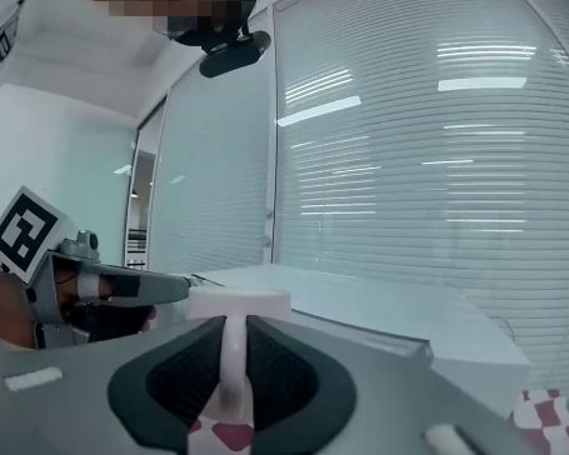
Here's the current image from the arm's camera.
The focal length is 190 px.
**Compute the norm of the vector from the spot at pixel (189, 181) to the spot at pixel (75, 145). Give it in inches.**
82.0 in

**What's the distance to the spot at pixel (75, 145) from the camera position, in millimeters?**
1309 mm

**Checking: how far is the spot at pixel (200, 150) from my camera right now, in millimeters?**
963 mm

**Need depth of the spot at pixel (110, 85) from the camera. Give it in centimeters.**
158.3 cm

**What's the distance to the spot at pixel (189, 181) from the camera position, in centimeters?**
100.0 cm

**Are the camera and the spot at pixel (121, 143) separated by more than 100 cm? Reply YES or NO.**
YES

